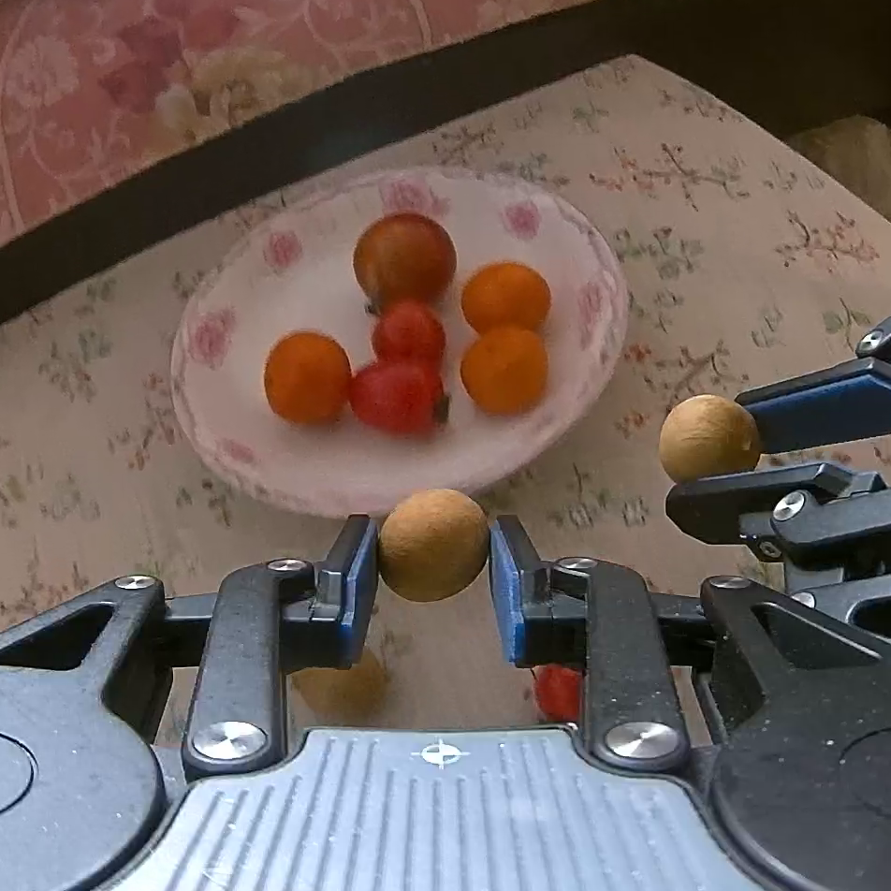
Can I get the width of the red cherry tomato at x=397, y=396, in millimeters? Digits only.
35
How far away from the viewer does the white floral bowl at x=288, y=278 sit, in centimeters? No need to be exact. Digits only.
32
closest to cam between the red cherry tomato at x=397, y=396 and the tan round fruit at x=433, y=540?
tan round fruit
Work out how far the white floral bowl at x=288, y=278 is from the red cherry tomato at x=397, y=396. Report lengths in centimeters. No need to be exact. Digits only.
11
